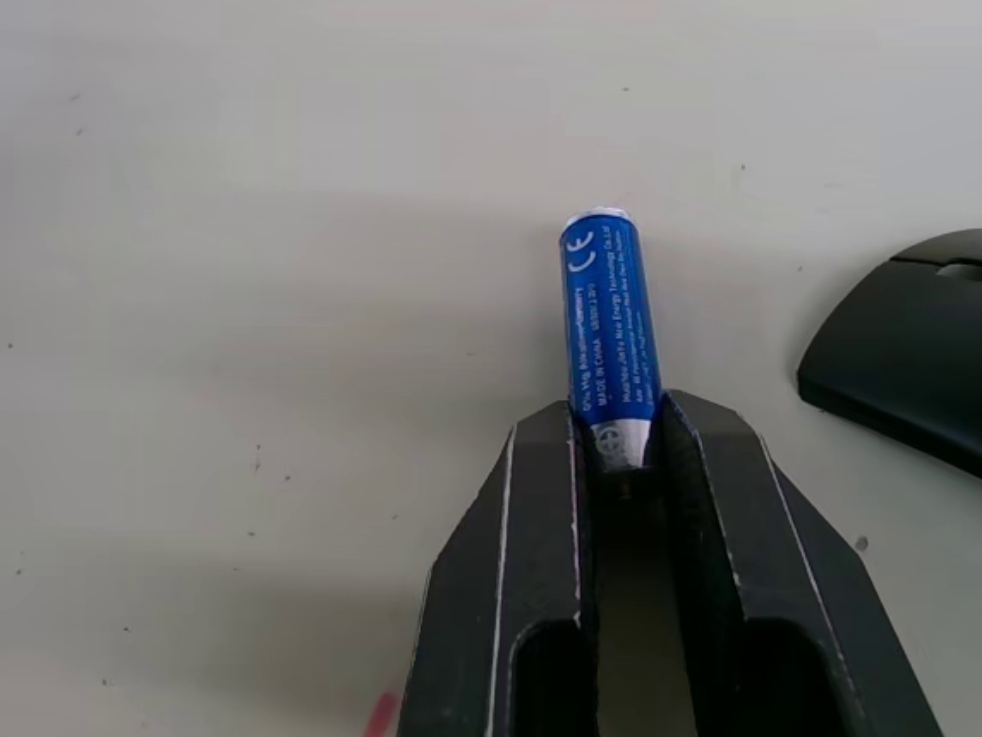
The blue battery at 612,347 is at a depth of 3.9 in.
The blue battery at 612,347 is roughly 0.5 in across.
